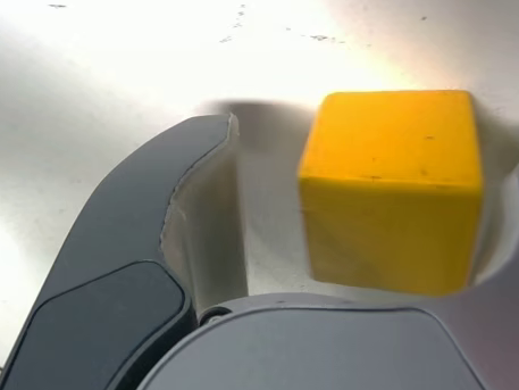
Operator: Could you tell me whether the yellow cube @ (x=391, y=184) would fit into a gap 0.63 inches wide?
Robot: nope
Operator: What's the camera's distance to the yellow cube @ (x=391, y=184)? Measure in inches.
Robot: 3.8
